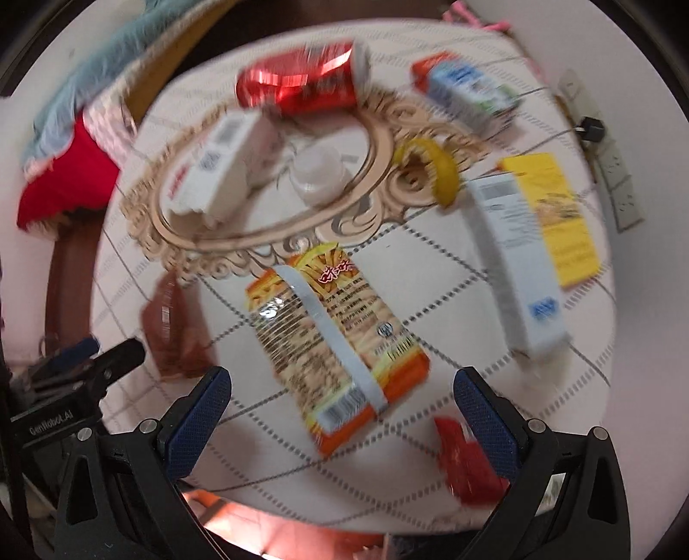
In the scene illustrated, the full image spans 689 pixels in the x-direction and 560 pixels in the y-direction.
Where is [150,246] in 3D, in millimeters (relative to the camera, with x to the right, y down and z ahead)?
(-190, -47, 213)

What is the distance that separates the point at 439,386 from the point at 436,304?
0.167 feet

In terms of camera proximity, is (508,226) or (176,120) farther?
(176,120)

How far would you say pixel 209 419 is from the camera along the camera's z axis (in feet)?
0.281

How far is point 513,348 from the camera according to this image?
143 millimetres

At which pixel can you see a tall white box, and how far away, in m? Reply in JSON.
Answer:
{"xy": [519, 267], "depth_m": 0.118}

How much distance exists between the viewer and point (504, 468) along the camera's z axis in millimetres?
61

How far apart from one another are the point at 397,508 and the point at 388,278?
0.164 m

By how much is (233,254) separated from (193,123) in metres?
0.200

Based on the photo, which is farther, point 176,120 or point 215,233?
point 176,120

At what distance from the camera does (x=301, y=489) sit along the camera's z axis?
0.155 meters

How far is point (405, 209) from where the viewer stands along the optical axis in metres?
0.169

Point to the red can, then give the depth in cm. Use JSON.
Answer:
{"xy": [302, 82], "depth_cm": 14.8}

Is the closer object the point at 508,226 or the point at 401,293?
the point at 508,226

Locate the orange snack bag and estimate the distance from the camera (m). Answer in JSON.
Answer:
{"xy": [334, 345], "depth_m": 0.141}

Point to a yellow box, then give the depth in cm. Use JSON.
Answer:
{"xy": [556, 220], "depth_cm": 13.4}

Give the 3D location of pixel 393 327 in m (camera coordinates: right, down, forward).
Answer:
(0.028, 0.019, 0.146)

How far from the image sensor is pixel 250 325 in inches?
7.05

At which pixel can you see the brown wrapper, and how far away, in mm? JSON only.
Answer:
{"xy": [175, 332], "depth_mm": 168}

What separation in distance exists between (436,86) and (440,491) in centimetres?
29.8

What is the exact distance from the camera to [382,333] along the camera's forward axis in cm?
14.4

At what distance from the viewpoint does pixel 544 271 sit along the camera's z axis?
0.114 m
